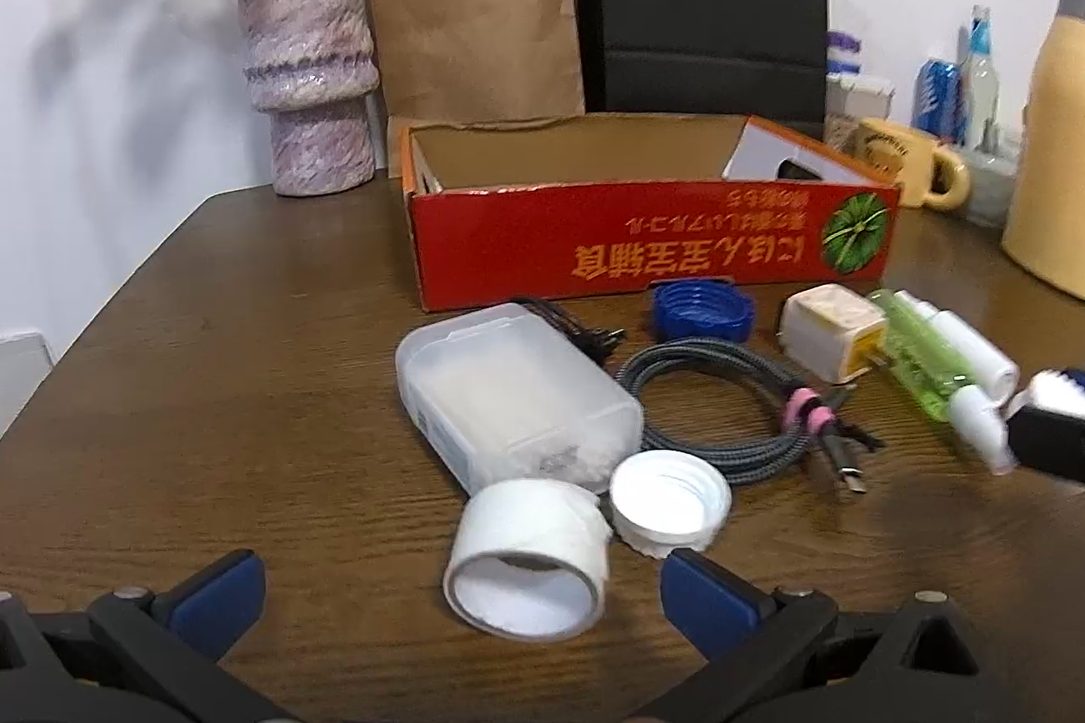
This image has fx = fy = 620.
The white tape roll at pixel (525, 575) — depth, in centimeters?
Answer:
Approximately 18.0 cm
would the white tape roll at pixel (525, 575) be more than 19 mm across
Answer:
Yes
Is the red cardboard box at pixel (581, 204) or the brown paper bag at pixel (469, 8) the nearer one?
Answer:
The red cardboard box
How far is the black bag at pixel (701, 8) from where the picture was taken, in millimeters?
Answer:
Approximately 490 mm
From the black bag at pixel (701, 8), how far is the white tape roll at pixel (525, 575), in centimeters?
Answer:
Approximately 57.6 cm
